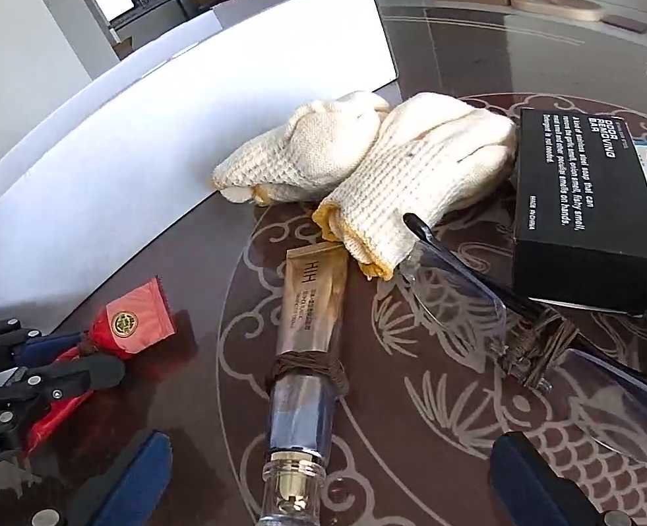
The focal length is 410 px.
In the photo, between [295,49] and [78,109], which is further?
[78,109]

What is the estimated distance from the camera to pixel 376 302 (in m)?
0.171

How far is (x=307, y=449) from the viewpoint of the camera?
0.116 meters

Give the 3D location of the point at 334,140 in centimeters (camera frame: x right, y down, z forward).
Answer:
(0.5, -5.5, 17.6)

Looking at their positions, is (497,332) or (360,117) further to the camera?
(360,117)

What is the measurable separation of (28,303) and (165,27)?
5.455 metres

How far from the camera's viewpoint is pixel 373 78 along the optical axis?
313 millimetres

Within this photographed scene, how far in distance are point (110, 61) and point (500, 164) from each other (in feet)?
12.290

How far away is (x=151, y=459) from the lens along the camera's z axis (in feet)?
0.288

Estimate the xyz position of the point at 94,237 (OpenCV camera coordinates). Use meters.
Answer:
(-0.153, -0.022, 0.241)

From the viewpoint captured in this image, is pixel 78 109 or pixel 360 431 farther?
pixel 78 109

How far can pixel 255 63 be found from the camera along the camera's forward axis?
0.252 metres

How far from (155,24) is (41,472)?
553.2 centimetres

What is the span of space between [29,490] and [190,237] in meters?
0.190

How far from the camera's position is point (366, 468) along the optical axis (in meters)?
0.124

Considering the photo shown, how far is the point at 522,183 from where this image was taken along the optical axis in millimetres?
143

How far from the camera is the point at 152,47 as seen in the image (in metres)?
0.450

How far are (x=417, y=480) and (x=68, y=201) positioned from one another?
246mm

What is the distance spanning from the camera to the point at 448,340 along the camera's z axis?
0.147m

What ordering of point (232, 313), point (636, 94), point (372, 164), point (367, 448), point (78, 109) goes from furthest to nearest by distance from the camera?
point (78, 109)
point (636, 94)
point (232, 313)
point (372, 164)
point (367, 448)

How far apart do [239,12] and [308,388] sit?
46.7cm

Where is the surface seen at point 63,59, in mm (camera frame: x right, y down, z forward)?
(-1336, -1119, 1605)

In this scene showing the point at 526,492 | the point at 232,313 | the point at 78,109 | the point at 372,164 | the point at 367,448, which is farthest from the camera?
the point at 78,109
